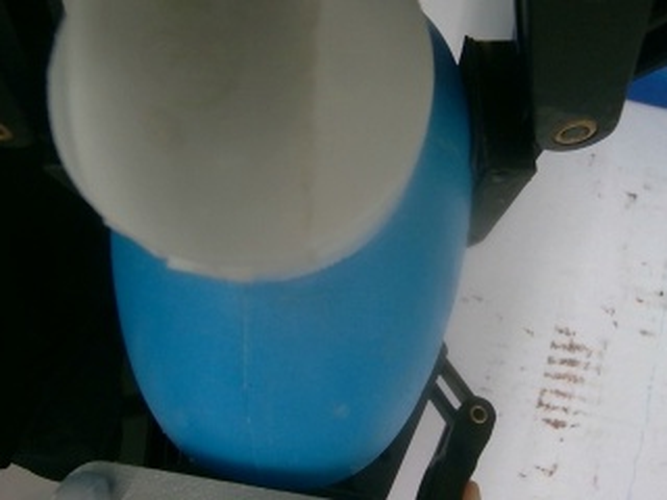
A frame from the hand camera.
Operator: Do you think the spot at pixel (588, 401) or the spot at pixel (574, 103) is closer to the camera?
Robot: The spot at pixel (574, 103) is nearer.
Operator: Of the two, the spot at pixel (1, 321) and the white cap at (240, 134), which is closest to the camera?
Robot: The white cap at (240, 134), I think.
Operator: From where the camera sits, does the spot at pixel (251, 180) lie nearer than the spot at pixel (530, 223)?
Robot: Yes
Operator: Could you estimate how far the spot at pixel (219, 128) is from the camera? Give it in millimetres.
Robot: 56 millimetres.
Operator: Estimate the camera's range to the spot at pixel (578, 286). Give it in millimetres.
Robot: Roughly 329 millimetres.
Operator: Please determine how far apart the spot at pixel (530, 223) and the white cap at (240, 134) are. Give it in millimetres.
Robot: Approximately 325 millimetres.
